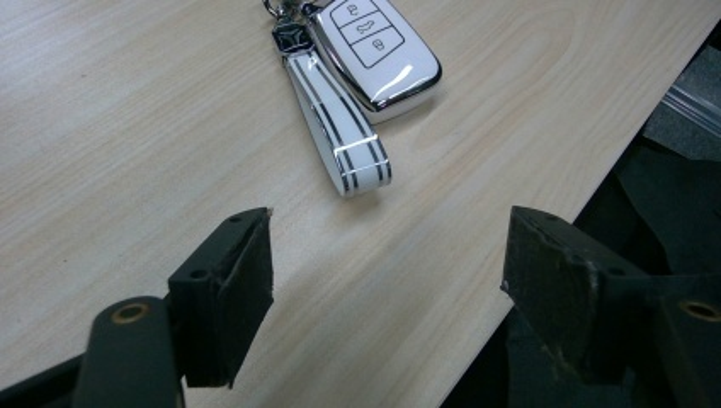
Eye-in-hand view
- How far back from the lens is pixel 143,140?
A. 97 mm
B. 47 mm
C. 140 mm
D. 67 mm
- C
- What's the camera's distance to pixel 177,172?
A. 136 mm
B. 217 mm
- A
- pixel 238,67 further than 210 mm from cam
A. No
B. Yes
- A
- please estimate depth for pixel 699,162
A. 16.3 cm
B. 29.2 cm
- B
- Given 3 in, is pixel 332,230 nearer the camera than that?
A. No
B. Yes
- A
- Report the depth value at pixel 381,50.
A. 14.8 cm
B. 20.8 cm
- A
